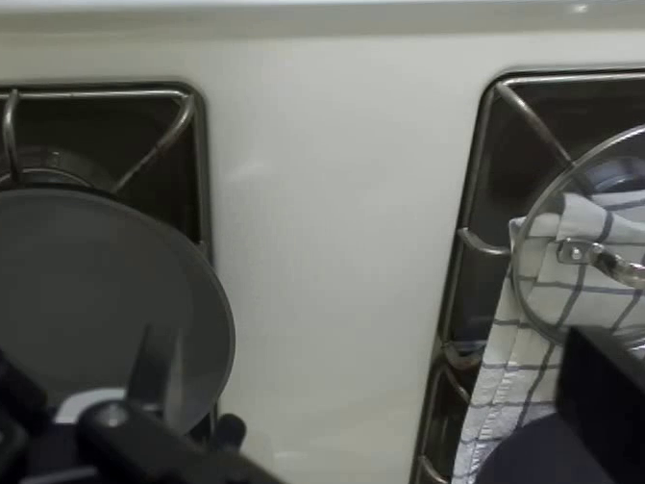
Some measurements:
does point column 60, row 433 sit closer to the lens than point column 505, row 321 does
yes
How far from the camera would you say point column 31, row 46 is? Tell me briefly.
It's about 386 mm away.
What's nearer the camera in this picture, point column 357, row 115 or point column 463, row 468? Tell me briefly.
Closer: point column 357, row 115
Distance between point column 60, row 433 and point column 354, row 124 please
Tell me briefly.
About 352 mm, straight-line.
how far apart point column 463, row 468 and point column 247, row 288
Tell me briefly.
Somewhere around 232 mm.
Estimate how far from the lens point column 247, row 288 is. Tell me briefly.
I'd estimate 491 mm.
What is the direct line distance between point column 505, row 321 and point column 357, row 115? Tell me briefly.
I'd say 180 mm.
